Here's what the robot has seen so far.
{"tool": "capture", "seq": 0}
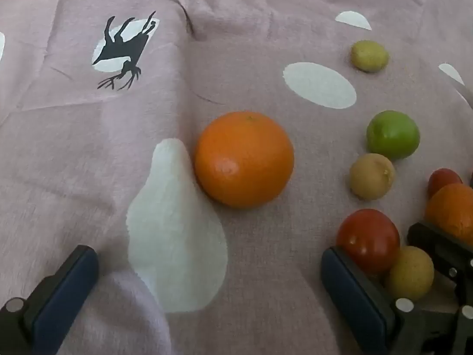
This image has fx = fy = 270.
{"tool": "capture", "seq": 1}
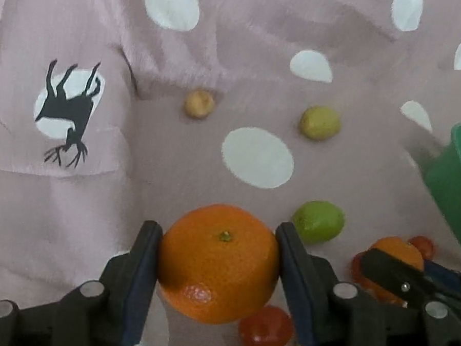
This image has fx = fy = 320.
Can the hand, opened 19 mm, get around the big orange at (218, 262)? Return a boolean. false
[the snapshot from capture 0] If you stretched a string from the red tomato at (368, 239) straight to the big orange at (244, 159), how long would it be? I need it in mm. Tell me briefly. Roughly 61 mm in a straight line.
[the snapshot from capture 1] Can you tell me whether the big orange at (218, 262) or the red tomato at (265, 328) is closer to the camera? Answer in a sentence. The nearer one is the big orange.
